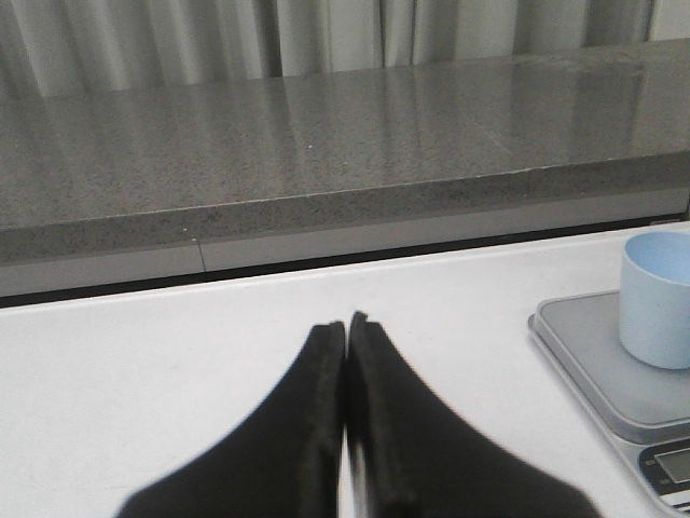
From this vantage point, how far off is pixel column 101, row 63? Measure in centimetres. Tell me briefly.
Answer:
About 106.1 centimeters from the camera.
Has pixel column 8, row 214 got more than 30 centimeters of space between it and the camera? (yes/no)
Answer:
yes
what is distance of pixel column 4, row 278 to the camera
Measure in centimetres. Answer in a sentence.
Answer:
That's 57.6 centimeters.
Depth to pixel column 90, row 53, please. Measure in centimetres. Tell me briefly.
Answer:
Roughly 106.3 centimeters.
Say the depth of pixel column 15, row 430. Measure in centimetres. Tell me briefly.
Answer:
About 43.1 centimeters.
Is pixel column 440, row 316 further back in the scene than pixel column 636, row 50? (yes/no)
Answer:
no
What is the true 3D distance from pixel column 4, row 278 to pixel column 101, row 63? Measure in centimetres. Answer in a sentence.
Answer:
I'd say 63.2 centimeters.
